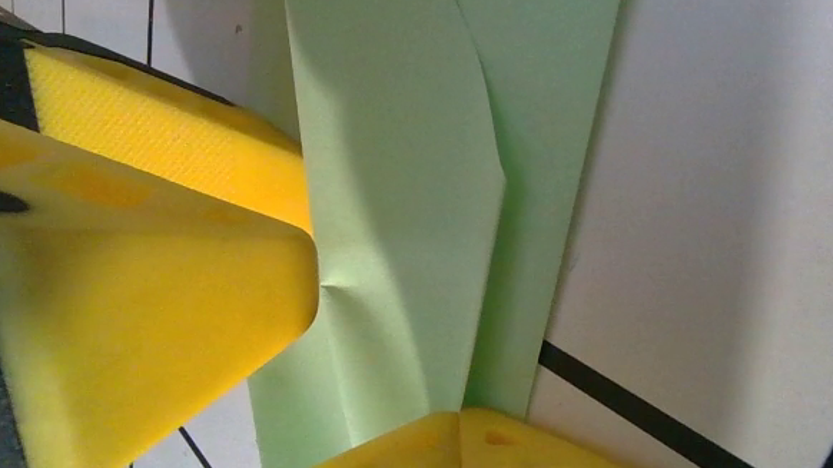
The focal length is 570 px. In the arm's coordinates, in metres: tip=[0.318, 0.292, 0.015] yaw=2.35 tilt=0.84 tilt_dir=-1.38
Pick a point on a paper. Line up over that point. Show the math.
Paper: pixel (397, 130)
Going straight down, the gripper lands at: (474, 435)
Gap right in the picture ≈ -0.008 m
Gap up in the picture ≈ 0.052 m
Picture right, in the arm's axes = (cos(yaw), sin(yaw)) = (cos(2.35), sin(2.35)) = (-0.703, 0.711)
Picture up, in the arm's axes = (-sin(yaw), cos(yaw)) = (-0.711, -0.703)
Move = gap right * picture right + gap up * picture up = -0.008 * (-0.703, 0.711) + 0.052 * (-0.711, -0.703) = (-0.031, -0.042) m
Target = tip + move = (0.318, 0.292) + (-0.031, -0.042) = (0.287, 0.250) m
Length of the move = sqrt((-0.031)^2 + (-0.042)^2) = 0.052 m
Lined up before the move (within 0.02 m)? 0.052 >= 0.02, so no
